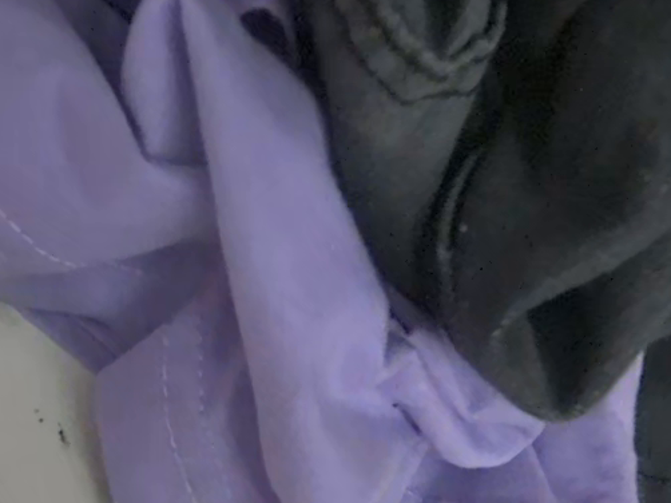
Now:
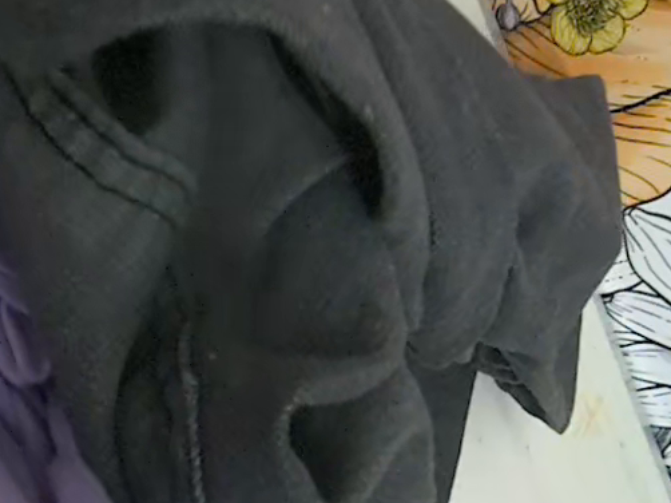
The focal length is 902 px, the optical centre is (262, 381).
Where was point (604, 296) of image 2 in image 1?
out of view
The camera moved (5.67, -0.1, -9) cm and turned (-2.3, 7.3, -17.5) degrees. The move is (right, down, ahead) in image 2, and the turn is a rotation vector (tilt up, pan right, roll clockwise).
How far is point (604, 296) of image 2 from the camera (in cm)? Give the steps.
Match in image 1: out of view, so can't triangulate
Depth ≈ 61.6 cm
